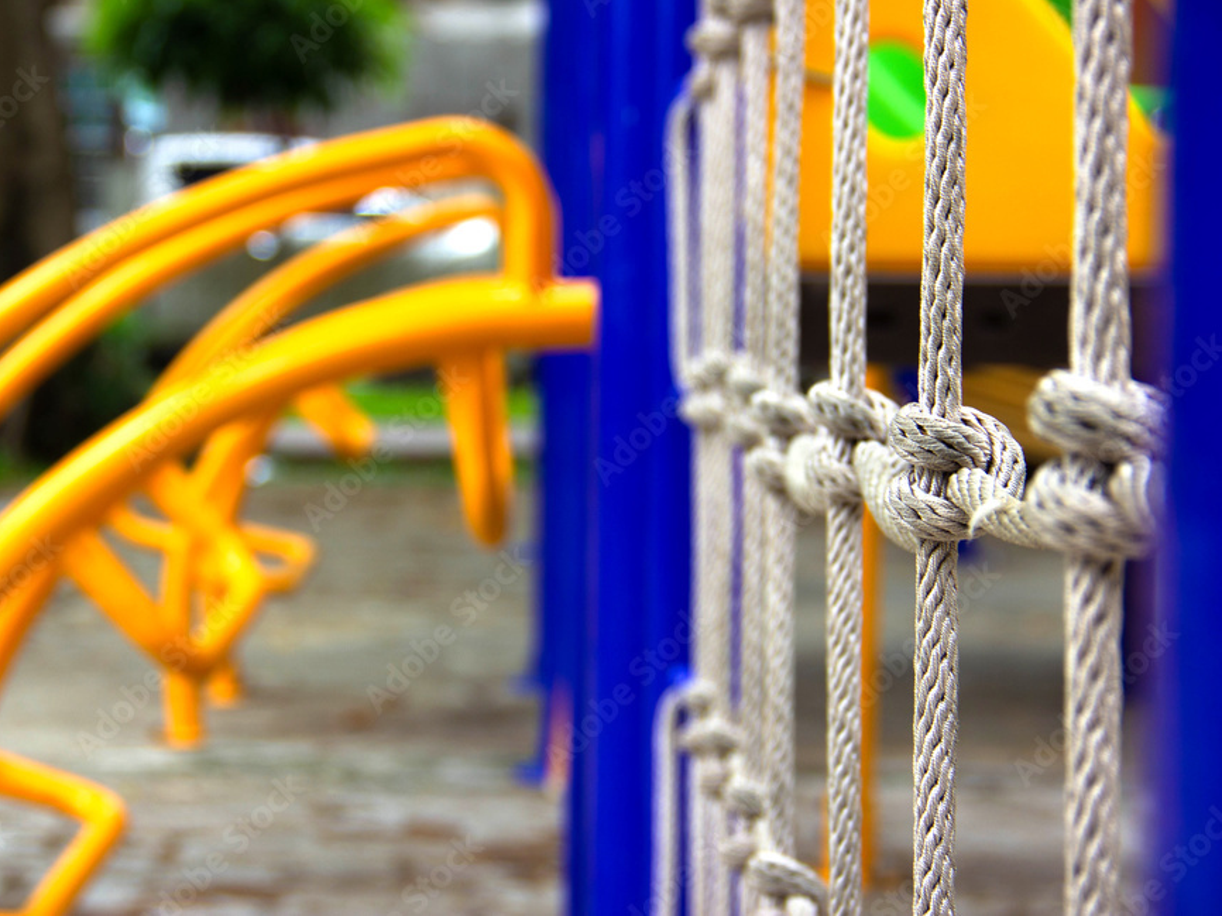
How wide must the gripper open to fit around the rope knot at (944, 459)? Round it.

6 cm

